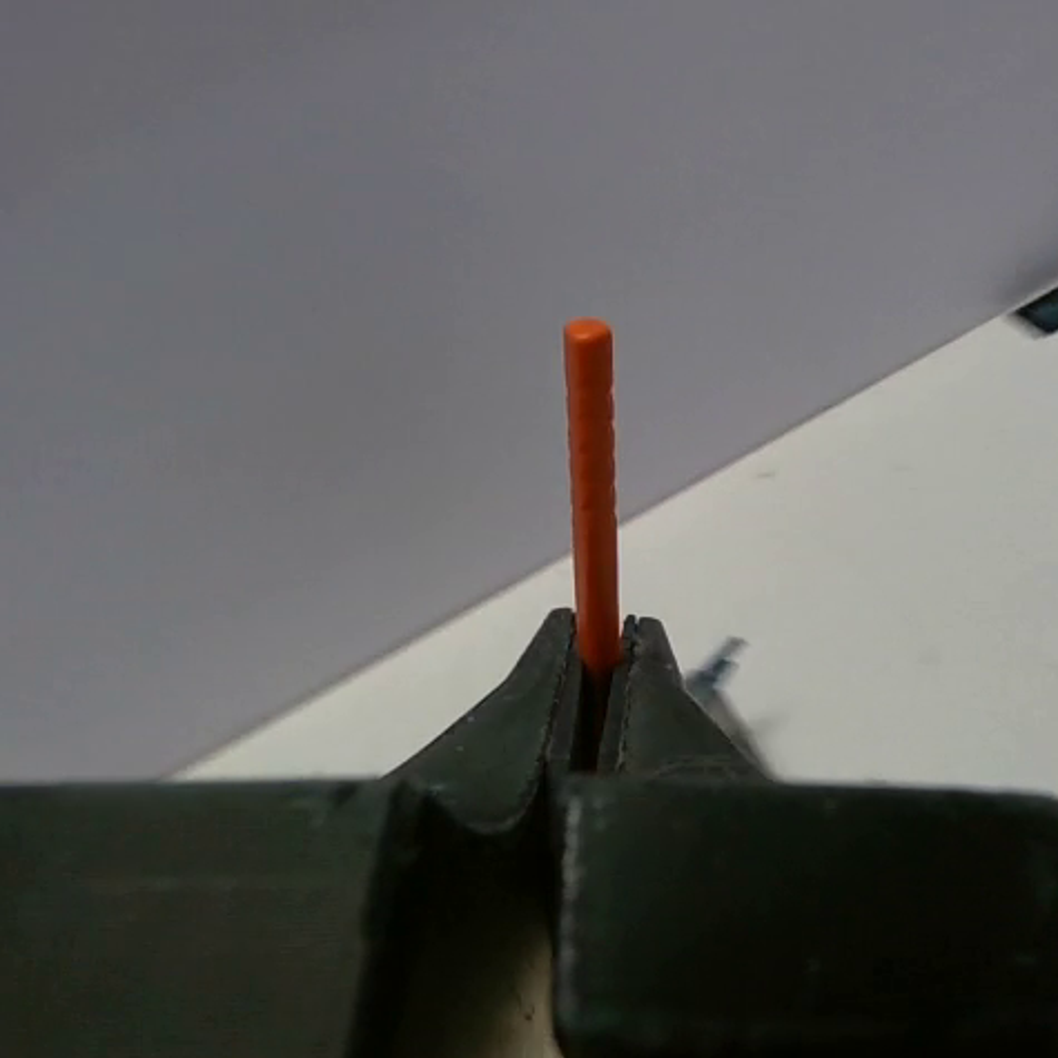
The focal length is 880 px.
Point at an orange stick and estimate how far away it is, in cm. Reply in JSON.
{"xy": [586, 335], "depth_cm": 9.5}
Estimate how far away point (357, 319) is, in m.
0.38
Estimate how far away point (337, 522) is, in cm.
44.7
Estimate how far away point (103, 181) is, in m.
0.31
